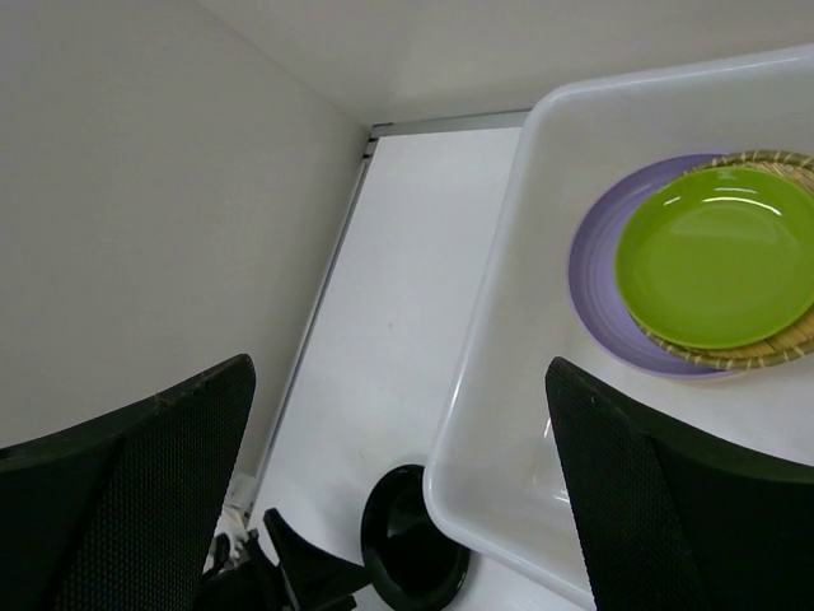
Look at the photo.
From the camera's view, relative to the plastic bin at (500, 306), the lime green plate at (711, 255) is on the right.
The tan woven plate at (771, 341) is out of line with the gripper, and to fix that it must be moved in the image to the left.
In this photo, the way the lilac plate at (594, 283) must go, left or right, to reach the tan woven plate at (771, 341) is right.
